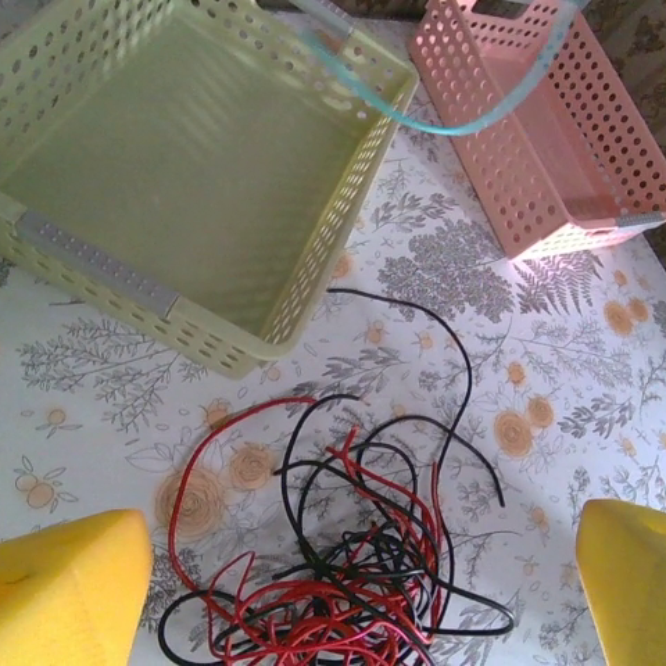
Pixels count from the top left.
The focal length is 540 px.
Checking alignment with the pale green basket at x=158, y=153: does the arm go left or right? left
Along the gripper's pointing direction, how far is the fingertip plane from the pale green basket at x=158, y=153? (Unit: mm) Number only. 338
